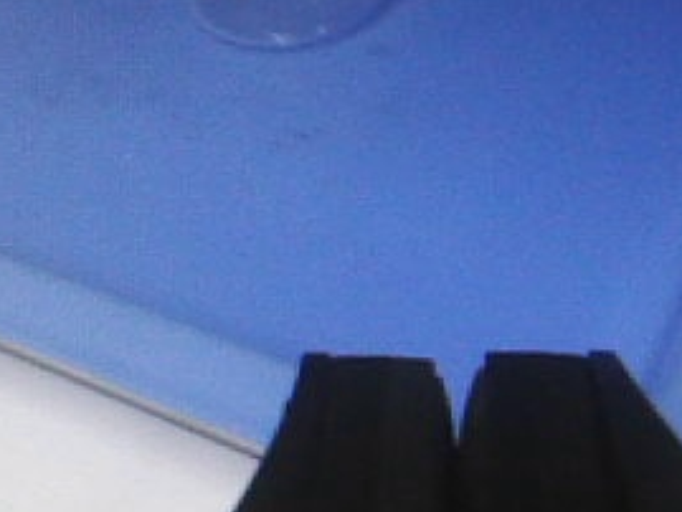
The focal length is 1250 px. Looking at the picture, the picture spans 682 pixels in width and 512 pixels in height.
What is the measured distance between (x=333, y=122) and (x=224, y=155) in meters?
0.024

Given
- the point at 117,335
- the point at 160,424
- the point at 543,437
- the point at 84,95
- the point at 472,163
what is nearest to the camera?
the point at 543,437

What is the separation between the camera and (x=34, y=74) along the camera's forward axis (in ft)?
0.968

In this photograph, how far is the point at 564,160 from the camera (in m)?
0.251

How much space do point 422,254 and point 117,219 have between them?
0.208ft

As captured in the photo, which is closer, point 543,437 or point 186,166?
point 543,437

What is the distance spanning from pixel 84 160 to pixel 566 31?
4.33 inches

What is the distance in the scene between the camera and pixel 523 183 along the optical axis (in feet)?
0.815

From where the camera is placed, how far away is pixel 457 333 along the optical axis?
22.6cm

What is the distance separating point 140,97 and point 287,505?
0.204m

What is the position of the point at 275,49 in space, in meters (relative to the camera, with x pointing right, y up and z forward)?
(-0.016, 0.048, 0.290)

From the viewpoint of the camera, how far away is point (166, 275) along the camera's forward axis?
0.245m

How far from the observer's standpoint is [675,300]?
0.223m

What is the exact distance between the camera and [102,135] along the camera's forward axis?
27.7 centimetres

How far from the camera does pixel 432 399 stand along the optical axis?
0.103m

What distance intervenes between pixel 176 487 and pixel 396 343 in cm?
4.4

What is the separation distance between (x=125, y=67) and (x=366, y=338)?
103mm

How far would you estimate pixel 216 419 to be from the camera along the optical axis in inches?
7.58

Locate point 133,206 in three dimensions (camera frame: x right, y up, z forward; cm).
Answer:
(-4.2, 1.0, 26.0)

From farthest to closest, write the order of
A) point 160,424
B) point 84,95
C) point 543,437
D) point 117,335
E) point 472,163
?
point 84,95 > point 472,163 > point 160,424 > point 117,335 > point 543,437

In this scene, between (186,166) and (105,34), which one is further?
(105,34)

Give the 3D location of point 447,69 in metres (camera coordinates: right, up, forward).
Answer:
(0.024, 0.042, 0.276)

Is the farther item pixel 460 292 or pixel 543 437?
pixel 460 292
